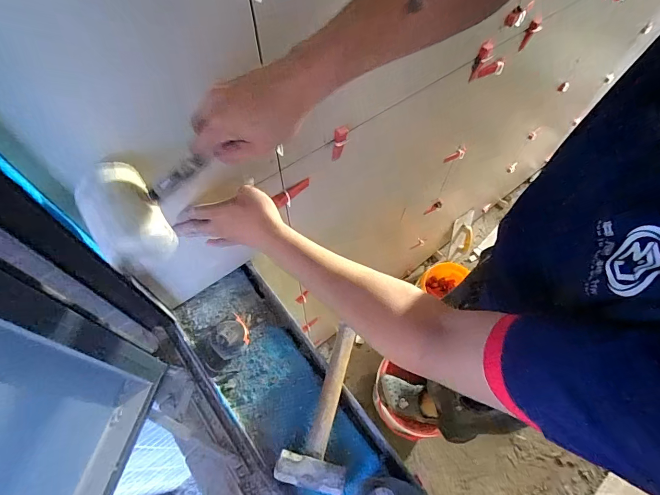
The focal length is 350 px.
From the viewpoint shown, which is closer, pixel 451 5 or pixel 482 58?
pixel 451 5

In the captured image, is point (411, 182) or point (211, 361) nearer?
point (211, 361)

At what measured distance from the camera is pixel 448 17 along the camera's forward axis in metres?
0.326

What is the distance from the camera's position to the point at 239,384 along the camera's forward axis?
0.615 metres

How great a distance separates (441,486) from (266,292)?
1256mm

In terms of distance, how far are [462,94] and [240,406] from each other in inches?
36.27

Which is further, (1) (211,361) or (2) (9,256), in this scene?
(1) (211,361)

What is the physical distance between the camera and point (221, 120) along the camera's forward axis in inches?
12.84

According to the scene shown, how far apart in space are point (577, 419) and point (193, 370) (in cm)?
57.5

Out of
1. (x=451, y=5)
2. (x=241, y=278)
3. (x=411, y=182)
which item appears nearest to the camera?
(x=451, y=5)

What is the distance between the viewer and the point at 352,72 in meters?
0.340

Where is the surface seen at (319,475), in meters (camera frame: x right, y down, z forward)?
(-0.015, 0.334, 0.517)

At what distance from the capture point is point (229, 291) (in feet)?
2.319

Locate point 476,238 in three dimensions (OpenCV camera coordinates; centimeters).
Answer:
(84.6, -5.1, 203.9)

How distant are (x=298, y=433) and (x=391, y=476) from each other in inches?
6.20

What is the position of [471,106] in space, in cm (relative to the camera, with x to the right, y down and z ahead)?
(41.2, -41.1, 102.8)

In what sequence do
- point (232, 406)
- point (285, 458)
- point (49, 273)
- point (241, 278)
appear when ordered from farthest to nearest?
1. point (241, 278)
2. point (232, 406)
3. point (285, 458)
4. point (49, 273)

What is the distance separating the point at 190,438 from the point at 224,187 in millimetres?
415

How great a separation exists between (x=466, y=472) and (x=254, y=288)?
1.316 metres

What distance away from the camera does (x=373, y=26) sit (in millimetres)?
322

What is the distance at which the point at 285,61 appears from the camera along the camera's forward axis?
329 millimetres

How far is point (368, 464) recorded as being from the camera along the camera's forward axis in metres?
0.547

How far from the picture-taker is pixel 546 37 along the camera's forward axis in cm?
101.2
